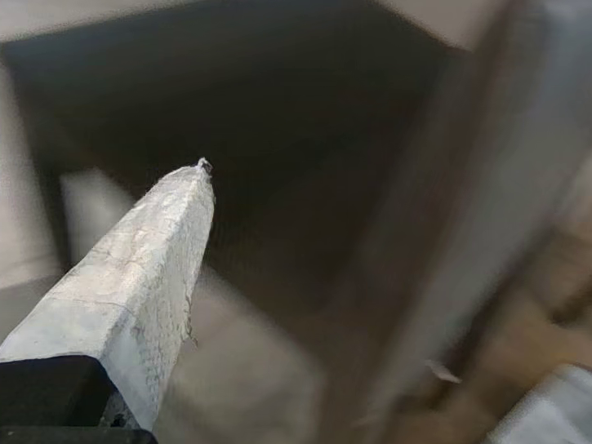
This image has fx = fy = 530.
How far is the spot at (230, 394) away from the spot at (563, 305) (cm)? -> roughly 71.1 centimetres
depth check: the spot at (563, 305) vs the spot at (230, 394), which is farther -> the spot at (563, 305)
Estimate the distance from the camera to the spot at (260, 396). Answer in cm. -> roughly 89.2 centimetres
